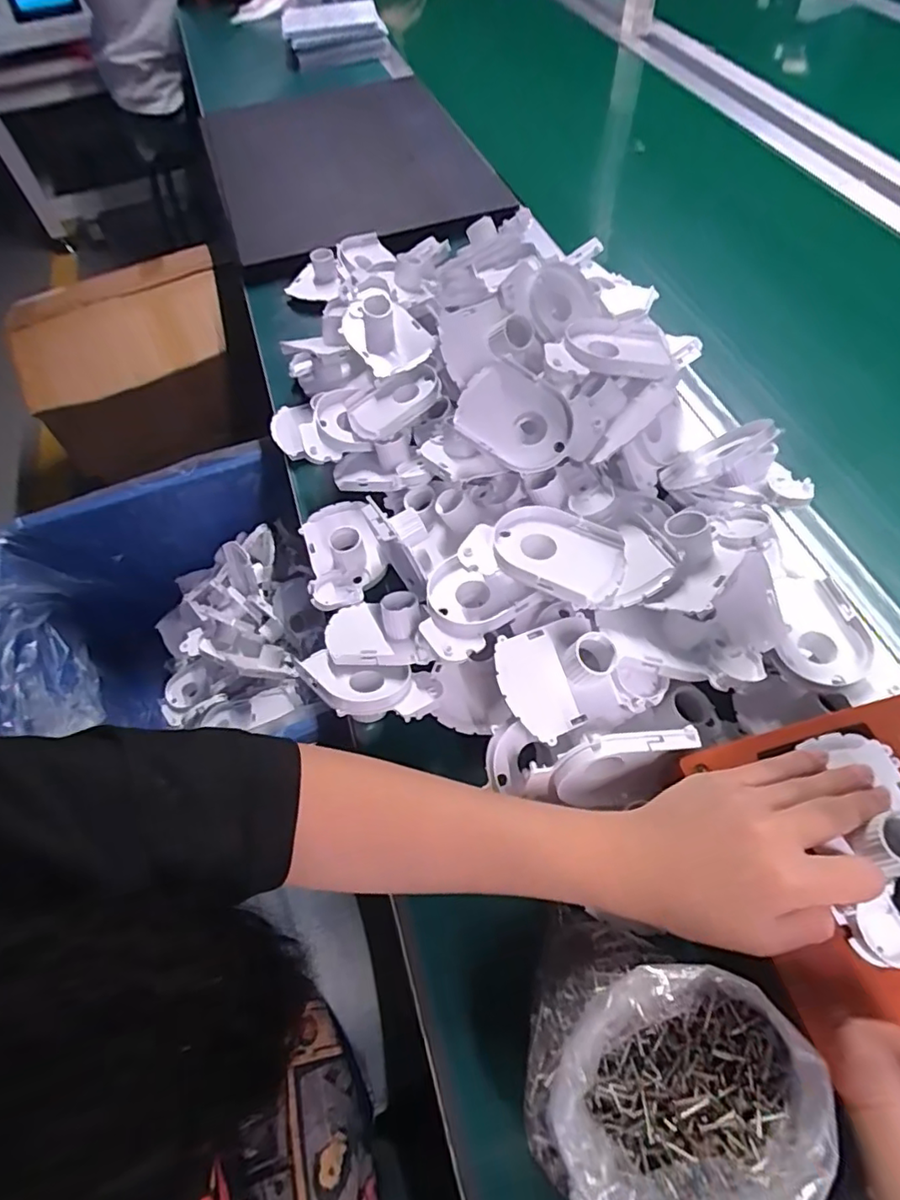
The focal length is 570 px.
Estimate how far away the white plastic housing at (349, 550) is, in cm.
47.4
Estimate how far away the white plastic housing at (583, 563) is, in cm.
37.3
